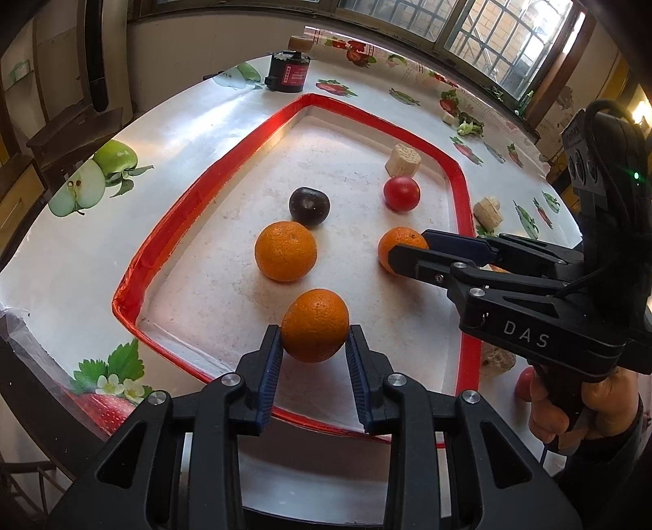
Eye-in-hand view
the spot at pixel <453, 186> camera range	10 inches
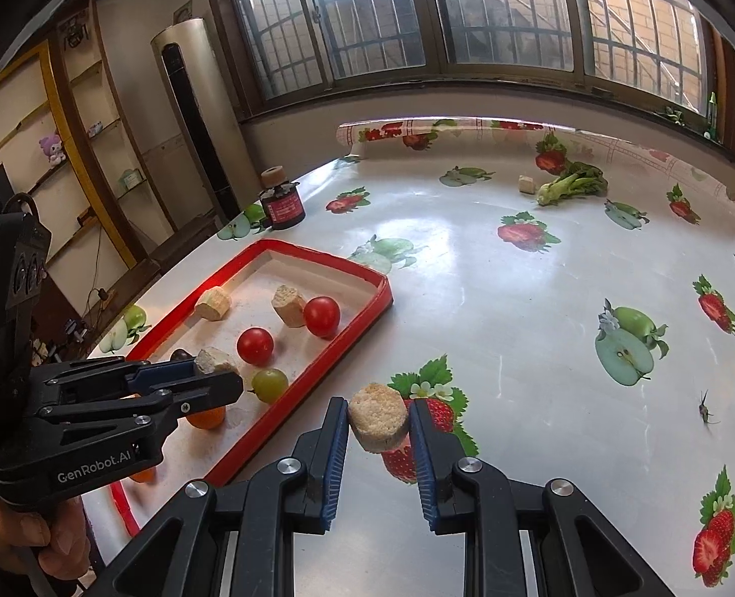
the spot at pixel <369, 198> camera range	18 inches
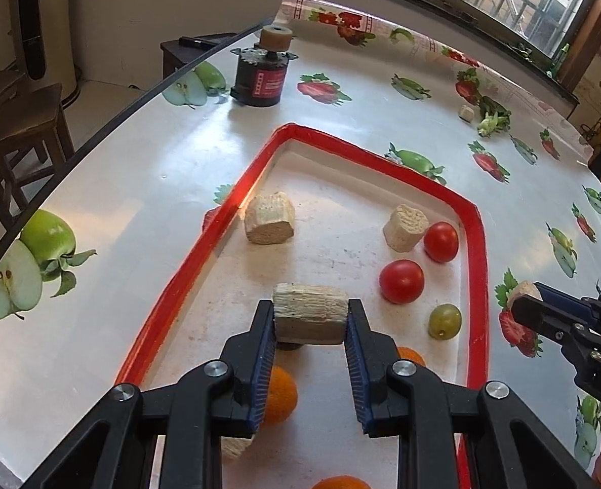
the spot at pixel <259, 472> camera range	5 inches
